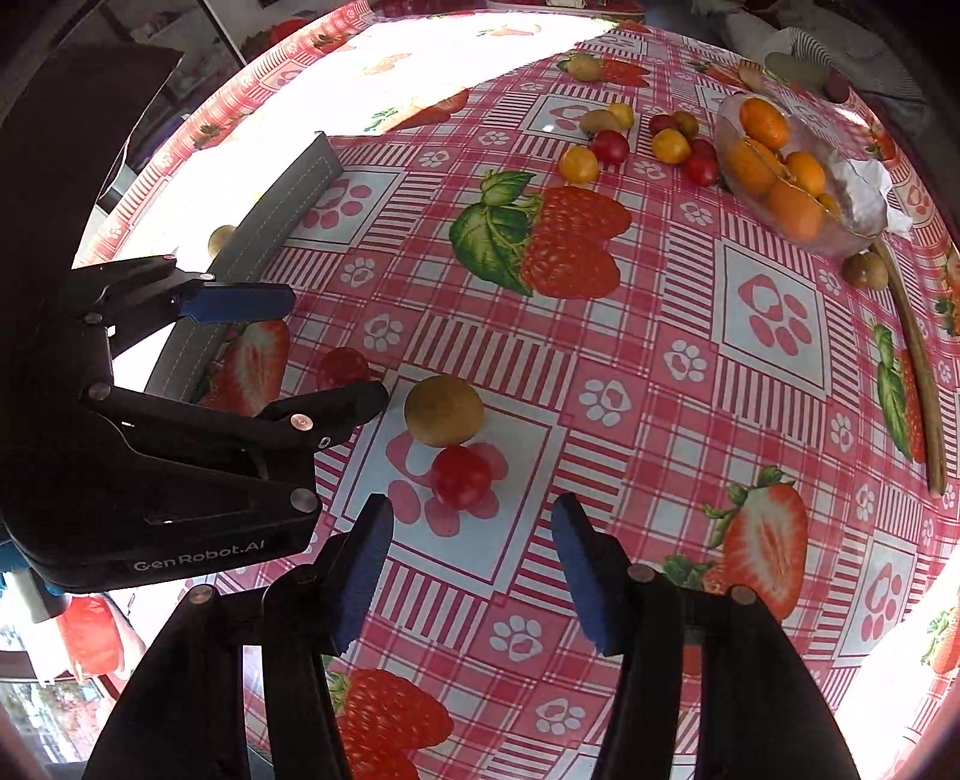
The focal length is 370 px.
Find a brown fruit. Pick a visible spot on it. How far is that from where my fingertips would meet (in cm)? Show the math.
Where the fingertips would meet: at (474, 510), depth ≈ 12.9 cm
Brown fruit: at (441, 410), depth ≈ 11.9 cm
Ahead = object depth - fingertip depth = 11.9 - 12.9 = -1.0 cm
Right of the fingertips ≈ -1.0 cm
Down from the fingertips ≈ -3.6 cm
Distance = √(ahead² + right² + down²) = √((-1.0)² + (-1.0)² + (-3.6)²) = 3.9 cm
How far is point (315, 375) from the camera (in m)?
0.154
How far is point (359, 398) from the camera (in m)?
0.122
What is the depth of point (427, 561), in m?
0.125
